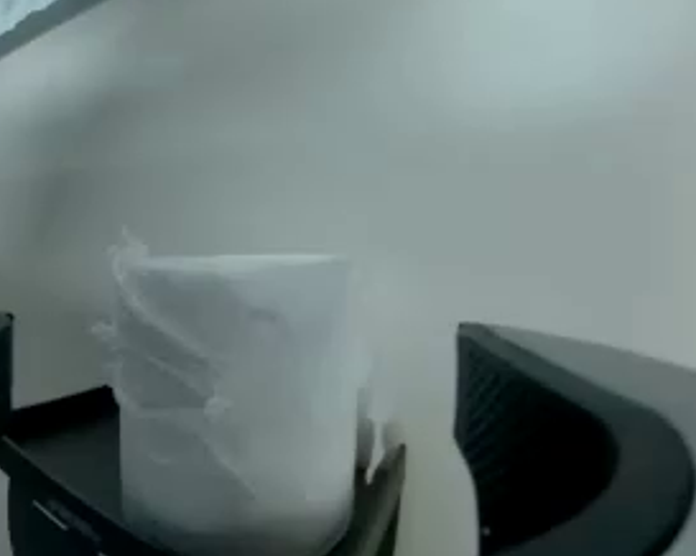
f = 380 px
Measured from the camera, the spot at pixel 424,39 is 0.185m away.
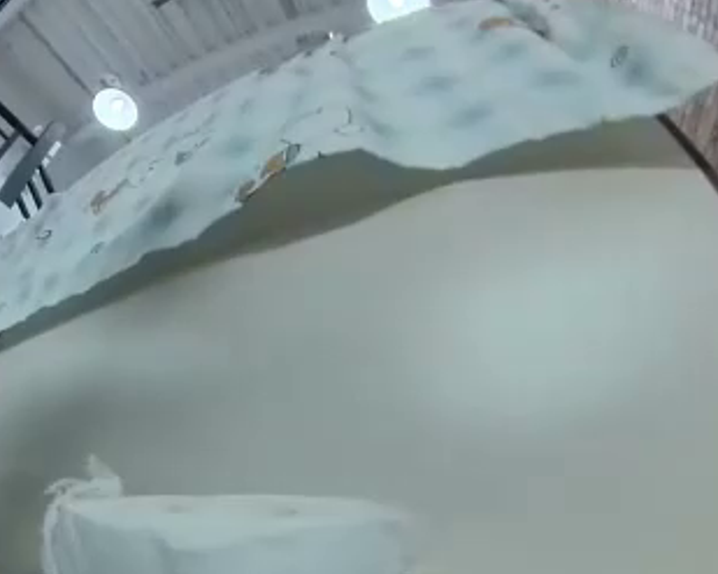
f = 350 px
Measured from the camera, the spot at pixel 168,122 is 0.554m away.
